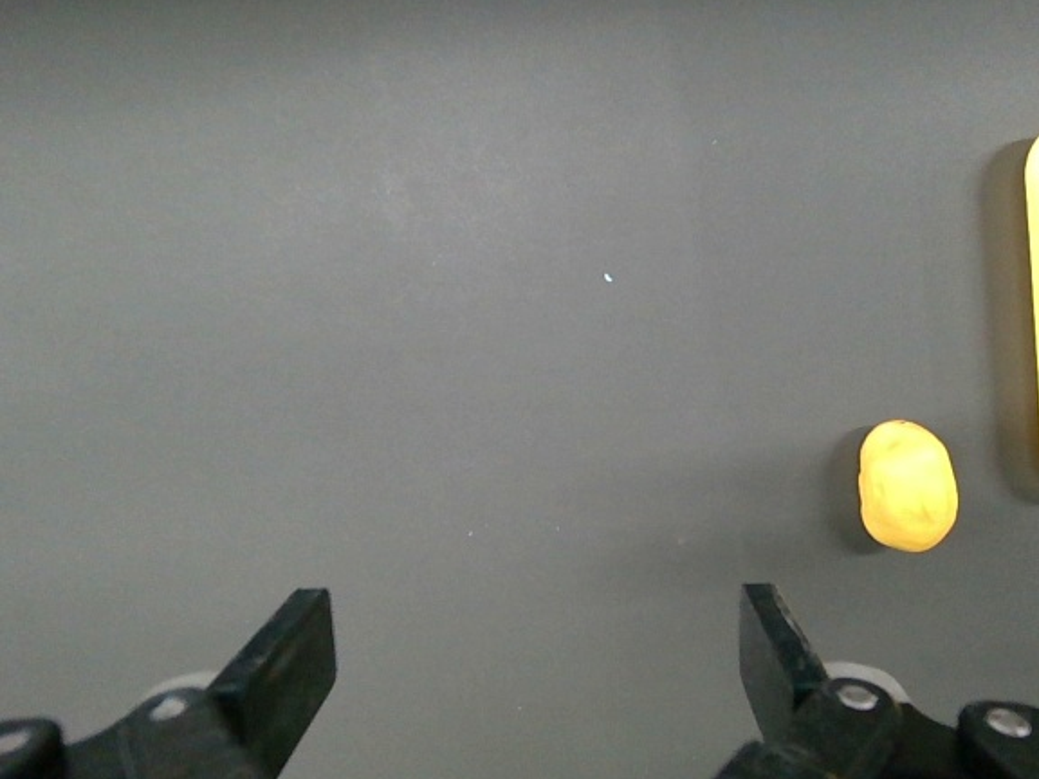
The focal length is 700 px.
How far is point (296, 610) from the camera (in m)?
0.138
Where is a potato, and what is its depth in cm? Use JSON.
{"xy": [910, 485], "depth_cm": 46.2}
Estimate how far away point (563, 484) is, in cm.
52.9
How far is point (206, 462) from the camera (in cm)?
54.0
